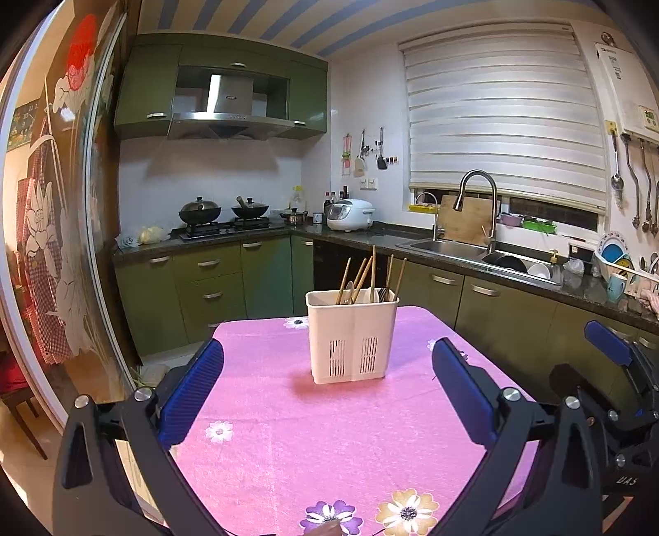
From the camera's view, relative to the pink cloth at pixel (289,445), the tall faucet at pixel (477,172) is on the right.
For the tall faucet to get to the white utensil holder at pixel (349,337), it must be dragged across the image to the left.
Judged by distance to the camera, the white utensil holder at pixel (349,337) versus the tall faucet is closer.
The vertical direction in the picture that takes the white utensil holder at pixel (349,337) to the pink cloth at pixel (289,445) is down.
